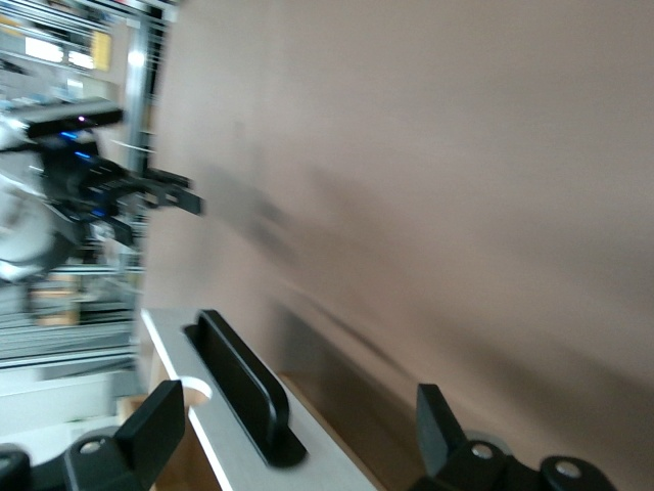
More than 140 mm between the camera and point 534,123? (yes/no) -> Yes
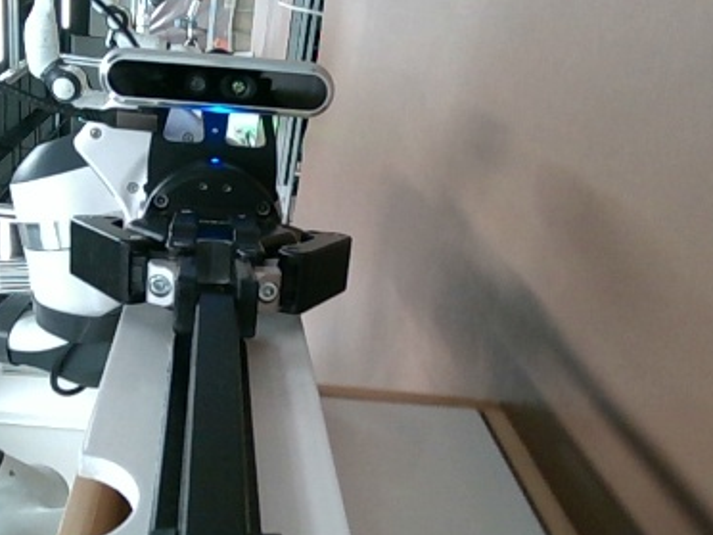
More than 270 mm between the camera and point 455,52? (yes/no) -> Yes
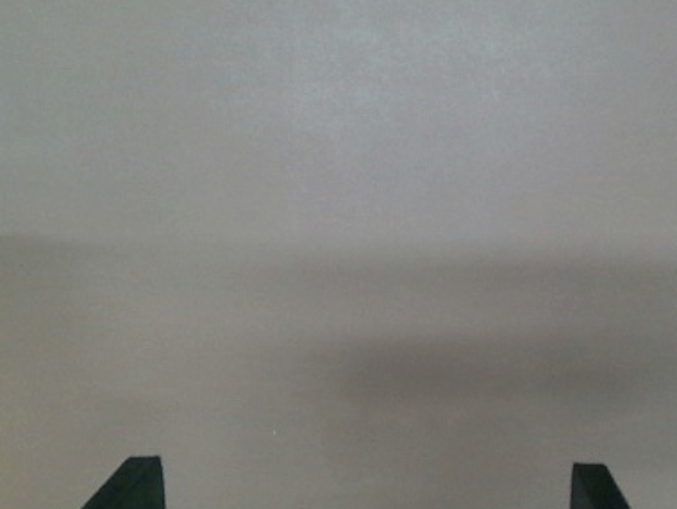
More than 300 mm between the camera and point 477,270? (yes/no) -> Yes
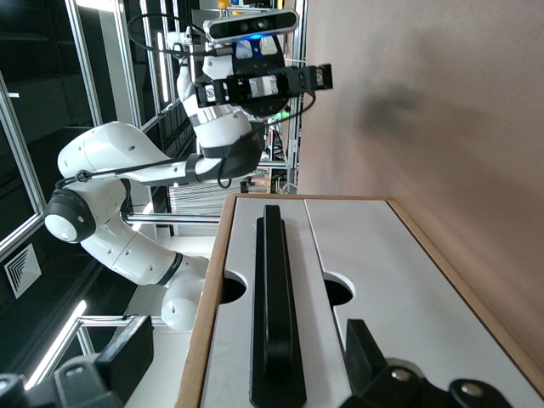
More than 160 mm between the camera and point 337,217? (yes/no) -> Yes
